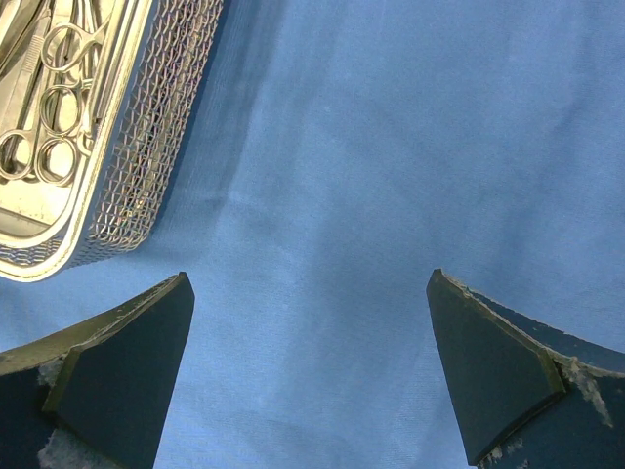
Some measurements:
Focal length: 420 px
Query: Quick one: depth of the spot at <612, 63>? Measure in cm. Round it. Just the number.
Result: 20
Query: By what amount is the spot at <345, 79> deeper than the spot at <101, 245>? Measure in cm. Round it. Just the number.
Result: 3
Query: From where this photo was taken, how far away is the spot at <89, 119>? Measure in cm. Round it. Just the number.
Result: 17
Query: Along the viewing direction, how far away is the spot at <523, 310>? Measure in cm. Round it. Just the number.
Result: 20
